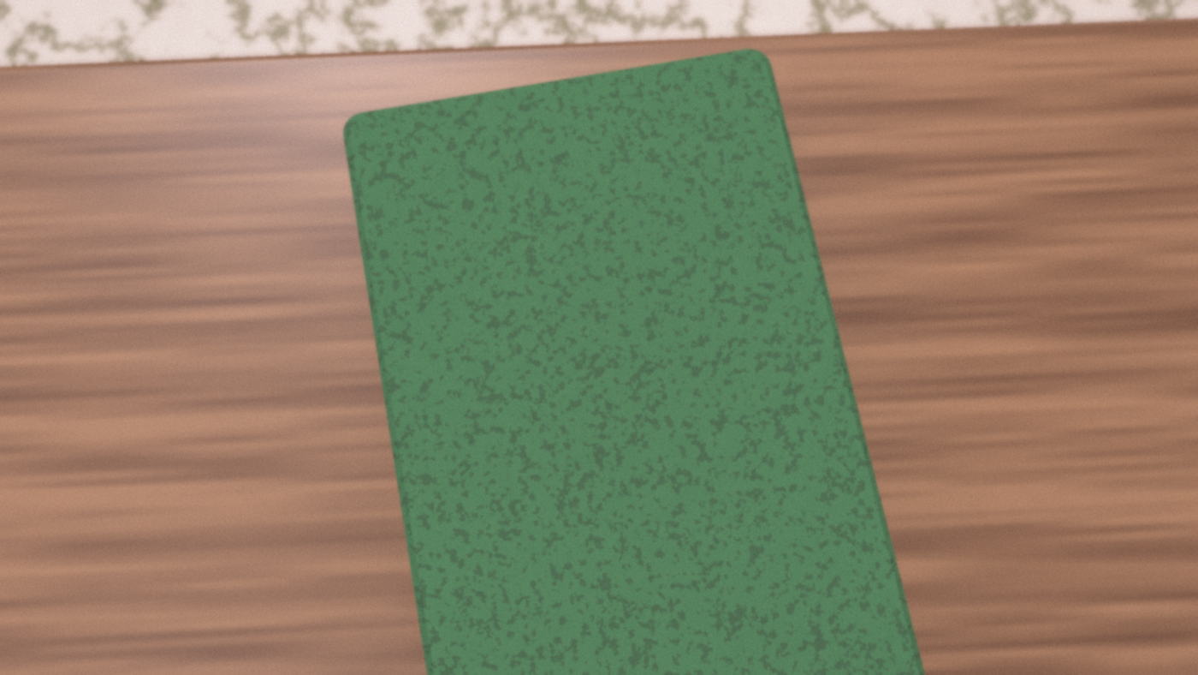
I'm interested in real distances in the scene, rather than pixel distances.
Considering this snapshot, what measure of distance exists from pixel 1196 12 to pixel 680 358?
115.4 centimetres

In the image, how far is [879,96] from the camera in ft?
0.79

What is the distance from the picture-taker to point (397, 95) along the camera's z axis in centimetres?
23.9

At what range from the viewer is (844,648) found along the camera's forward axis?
7.52 inches

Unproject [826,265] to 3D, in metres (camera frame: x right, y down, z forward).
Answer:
(0.035, -0.011, 0.232)

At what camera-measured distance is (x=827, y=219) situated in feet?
0.77

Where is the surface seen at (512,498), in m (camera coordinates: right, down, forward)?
(-0.011, 0.021, 0.196)

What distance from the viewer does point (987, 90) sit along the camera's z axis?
0.794ft

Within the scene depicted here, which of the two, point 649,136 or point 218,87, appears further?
point 218,87

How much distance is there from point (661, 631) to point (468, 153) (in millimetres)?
72

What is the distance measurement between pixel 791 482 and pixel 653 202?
0.04 meters

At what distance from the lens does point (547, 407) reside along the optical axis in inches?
7.86

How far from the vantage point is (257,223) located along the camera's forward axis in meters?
0.23

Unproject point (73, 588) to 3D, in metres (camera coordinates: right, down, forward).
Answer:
(-0.076, 0.036, 0.215)

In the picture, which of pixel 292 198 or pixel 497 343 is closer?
pixel 497 343

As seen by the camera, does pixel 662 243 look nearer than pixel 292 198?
Yes

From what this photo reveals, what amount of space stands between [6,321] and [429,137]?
0.239 feet

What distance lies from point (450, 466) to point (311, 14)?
1063 millimetres

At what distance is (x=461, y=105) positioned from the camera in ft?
0.70

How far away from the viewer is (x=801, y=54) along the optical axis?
24.3 cm
